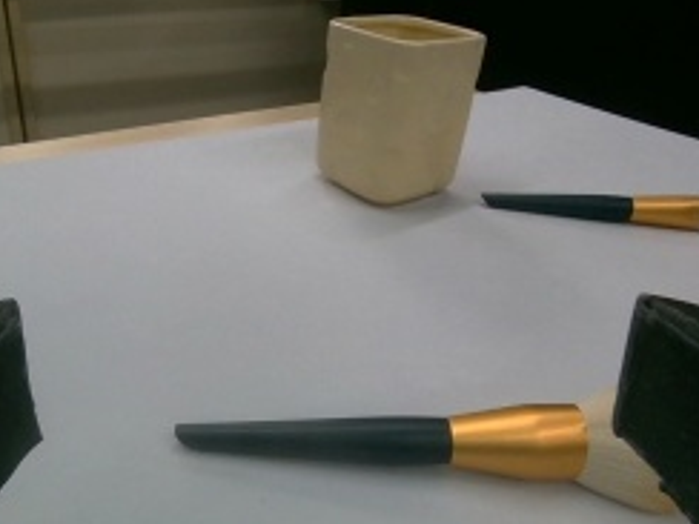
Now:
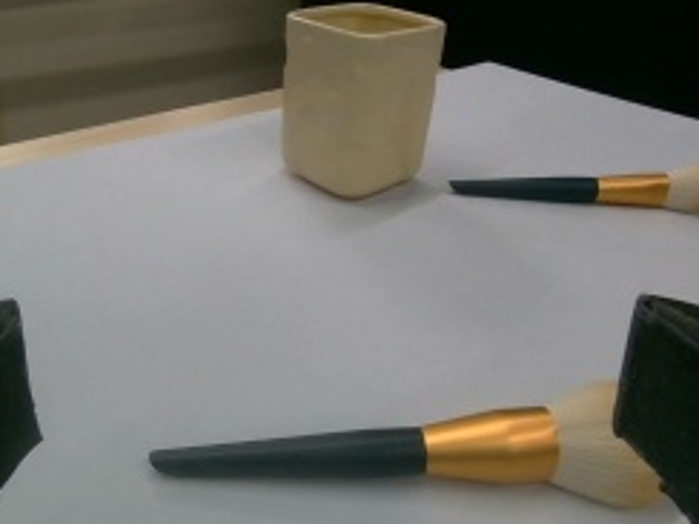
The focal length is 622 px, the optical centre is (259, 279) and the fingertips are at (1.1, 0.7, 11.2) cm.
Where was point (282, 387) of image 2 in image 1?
[307, 376]
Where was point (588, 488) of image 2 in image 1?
[615, 488]
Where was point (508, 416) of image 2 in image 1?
[537, 411]
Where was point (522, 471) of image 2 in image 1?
[547, 467]
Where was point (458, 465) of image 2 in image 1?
[483, 458]
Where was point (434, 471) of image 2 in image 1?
[458, 462]
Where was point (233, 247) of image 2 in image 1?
[264, 244]
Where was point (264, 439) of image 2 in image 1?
[290, 420]
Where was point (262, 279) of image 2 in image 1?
[291, 275]
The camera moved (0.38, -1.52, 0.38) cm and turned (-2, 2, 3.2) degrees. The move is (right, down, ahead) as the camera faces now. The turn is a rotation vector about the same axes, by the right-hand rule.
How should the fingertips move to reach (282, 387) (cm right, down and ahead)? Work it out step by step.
Same point in image 1: (307, 376)
Lens distortion: small
Corrected for the turn = (307, 376) rotated by (2, -2, -3.2) degrees = (290, 351)
Shift in y = 351 - 387 = -36 px
Pixels from centre = 351 - 279 = 72 px
Depth = (focal length * move down - pixels from centre * move ahead) / shift = (622 * (-1.52) - 72 * 0.38) / (-36) = (-945.44 - 27.36) / (-36) = -972.8 / (-36) = 27.0 cm
Right of the camera = (x - centre x) * depth / focal length = (282 - 259) * 27.0 / 622 = 1.0 cm
Down from the camera = (y - centre y) * depth / focal length = (387 - 279) * 27.0 / 622 = 4.7 cm
Offset = (right, down, depth) - fingertips = (1.0, 4.7, 27.0) - (1.1, 0.7, 11.2) = (-0.1, 4.0, 15.8) cm
Between the fingers? no
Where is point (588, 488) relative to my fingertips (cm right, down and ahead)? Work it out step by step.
Same point in image 1: (615, 488)
Lens distortion: small
Corrected for the turn = (615, 488) rotated by (2, -2, -3.2) degrees = (593, 441)
Shift in y = 441 - 488 = -47 px
Pixels from centre = 441 - 279 = 162 px
Depth = (focal length * move down - pixels from centre * move ahead) / shift = (622 * (-1.52) - 162 * 0.38) / (-47) = (-945.44 - 61.56) / (-47) = -1007 / (-47) = 21.4 cm
Right of the camera = (x - centre x) * depth / focal length = (588 - 259) * 21.4 / 622 = 11.3 cm
Down from the camera = (y - centre y) * depth / focal length = (488 - 279) * 21.4 / 622 = 7.2 cm
Offset = (right, down, depth) - fingertips = (11.3, 7.2, 21.4) - (1.1, 0.7, 11.2) = (10.2, 6.5, 10.2) cm
Between the fingers? no
